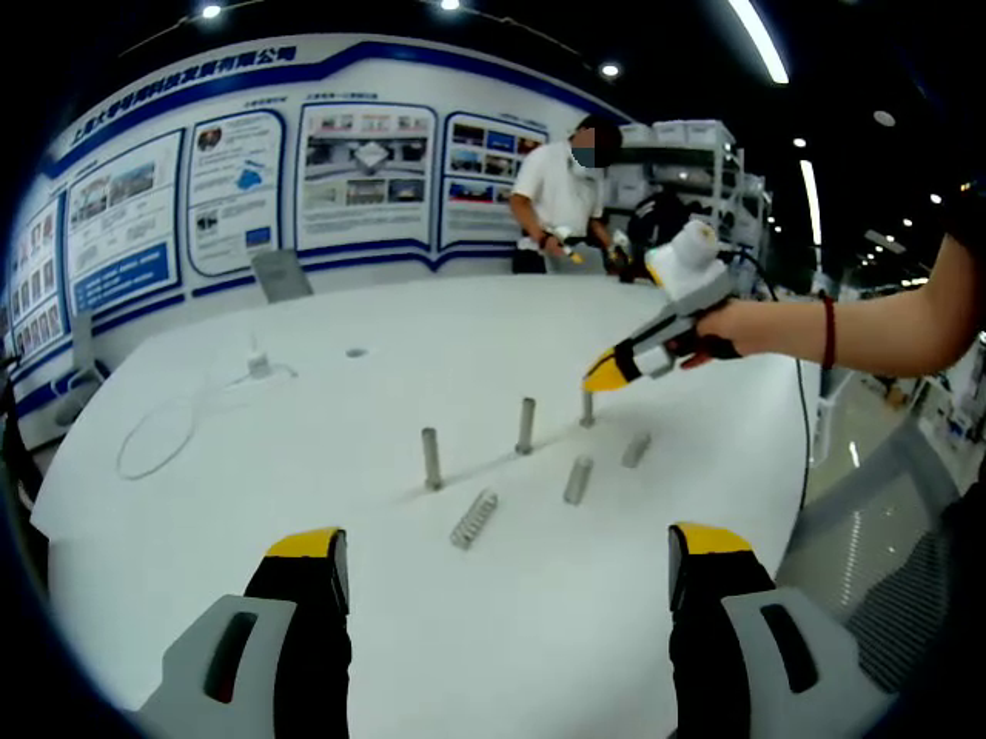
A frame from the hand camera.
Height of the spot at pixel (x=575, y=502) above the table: 0.000 m
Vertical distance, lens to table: 0.207 m
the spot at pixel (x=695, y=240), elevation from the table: 0.220 m
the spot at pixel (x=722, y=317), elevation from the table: 0.158 m
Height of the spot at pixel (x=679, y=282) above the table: 0.179 m
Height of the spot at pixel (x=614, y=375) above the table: 0.078 m
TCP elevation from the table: 0.104 m
